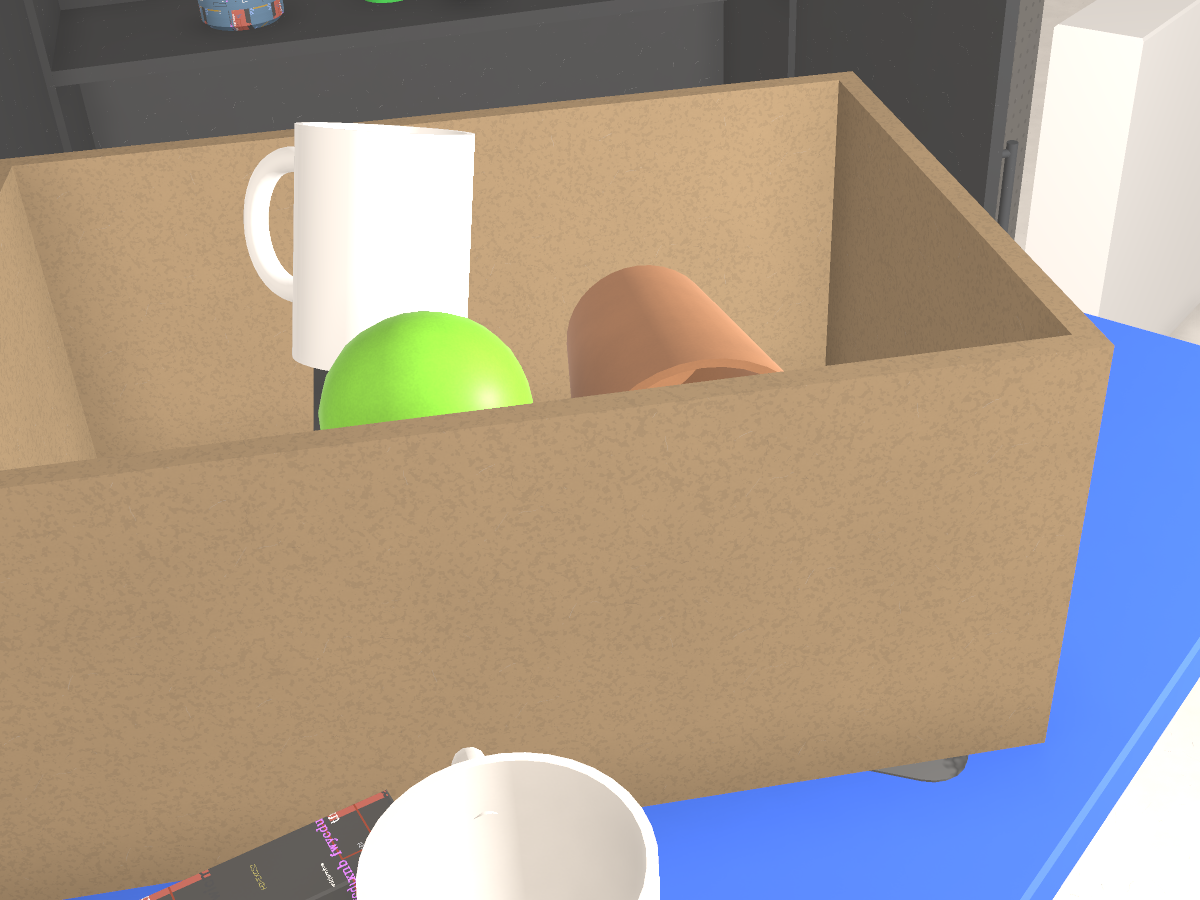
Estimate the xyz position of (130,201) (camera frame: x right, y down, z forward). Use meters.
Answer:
(-0.204, -0.108, 0.623)

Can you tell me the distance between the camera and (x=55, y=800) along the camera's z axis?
47.0cm

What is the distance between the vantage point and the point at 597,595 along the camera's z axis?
1.512 feet

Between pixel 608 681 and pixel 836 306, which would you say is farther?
pixel 836 306

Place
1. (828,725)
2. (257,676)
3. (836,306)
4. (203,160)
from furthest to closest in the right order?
1. (836,306)
2. (203,160)
3. (828,725)
4. (257,676)

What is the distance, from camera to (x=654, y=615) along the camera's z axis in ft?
1.541

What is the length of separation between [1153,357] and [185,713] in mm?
541

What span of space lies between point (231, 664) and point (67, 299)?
0.264m

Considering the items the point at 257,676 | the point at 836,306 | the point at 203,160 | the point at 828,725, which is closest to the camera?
the point at 257,676

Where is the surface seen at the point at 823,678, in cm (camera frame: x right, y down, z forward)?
(7.8, 7.9, 49.8)

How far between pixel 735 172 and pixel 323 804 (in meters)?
0.341

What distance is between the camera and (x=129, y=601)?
1.418ft

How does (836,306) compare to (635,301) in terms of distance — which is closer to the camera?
(635,301)

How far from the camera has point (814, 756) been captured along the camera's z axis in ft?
1.702

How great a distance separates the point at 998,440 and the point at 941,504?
2.8cm

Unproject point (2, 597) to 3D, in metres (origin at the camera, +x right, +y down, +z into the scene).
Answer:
(-0.176, 0.044, 0.424)

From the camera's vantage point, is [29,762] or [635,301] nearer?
[29,762]

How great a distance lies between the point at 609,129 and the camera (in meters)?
0.641

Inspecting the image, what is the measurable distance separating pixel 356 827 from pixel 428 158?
23.8 cm

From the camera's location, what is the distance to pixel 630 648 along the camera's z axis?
0.476 metres

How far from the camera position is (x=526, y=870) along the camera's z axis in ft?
1.345

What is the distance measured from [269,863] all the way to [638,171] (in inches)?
14.22

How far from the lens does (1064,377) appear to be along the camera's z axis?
0.444 m
